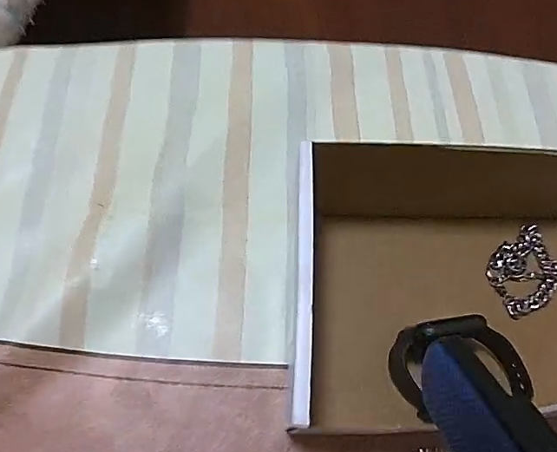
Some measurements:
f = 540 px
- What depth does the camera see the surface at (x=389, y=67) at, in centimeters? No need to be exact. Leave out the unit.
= 33
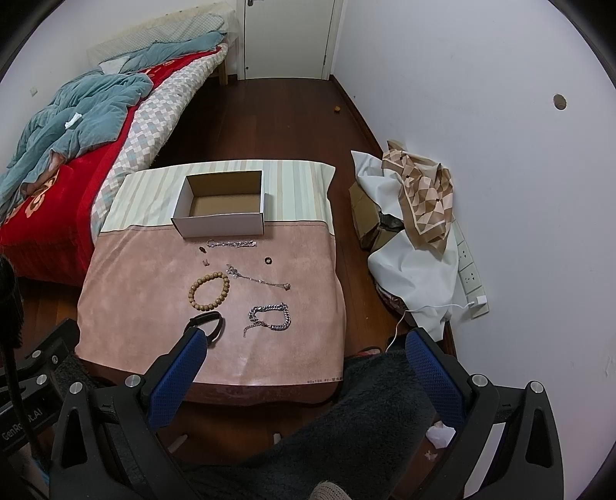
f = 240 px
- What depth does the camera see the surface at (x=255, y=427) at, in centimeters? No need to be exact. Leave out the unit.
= 64
